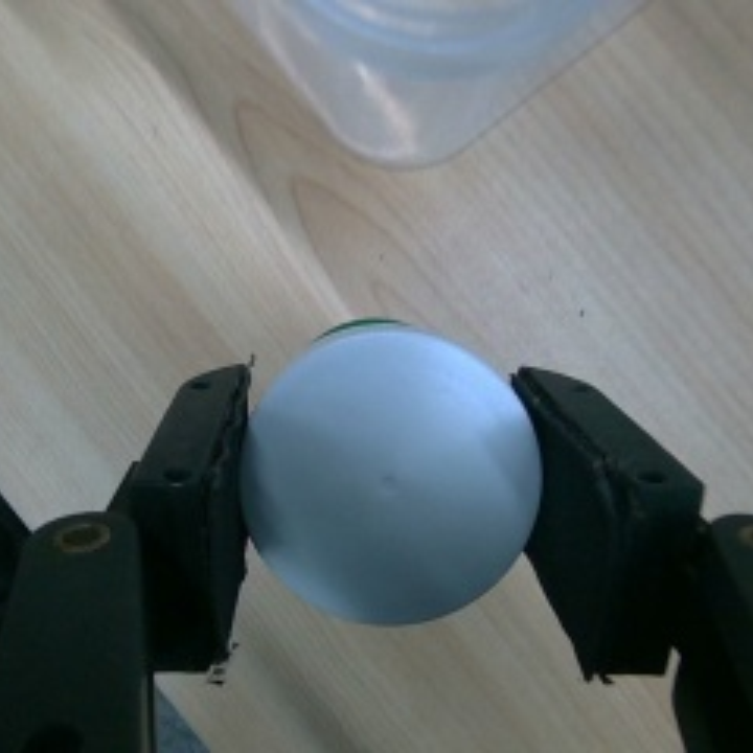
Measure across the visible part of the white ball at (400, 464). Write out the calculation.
Real size ~ 3.6 cm
Opposite edges: (296, 587), (485, 366)
Size in pixels = sqrt((485 - 296)**2 + (587 - 366)**2) = 291 px
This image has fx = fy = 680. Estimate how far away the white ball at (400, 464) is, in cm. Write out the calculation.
Distance = focal length * real size / size in pixels = 680 * 3.6 / 291 = 8.4 cm
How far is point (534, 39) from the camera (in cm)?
19.7
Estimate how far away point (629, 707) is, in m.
0.21
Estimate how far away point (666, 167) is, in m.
0.20
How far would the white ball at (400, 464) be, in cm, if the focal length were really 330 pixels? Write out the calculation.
Distance = focal length * real size / size in pixels = 330 * 3.6 / 291 = 4.1 cm
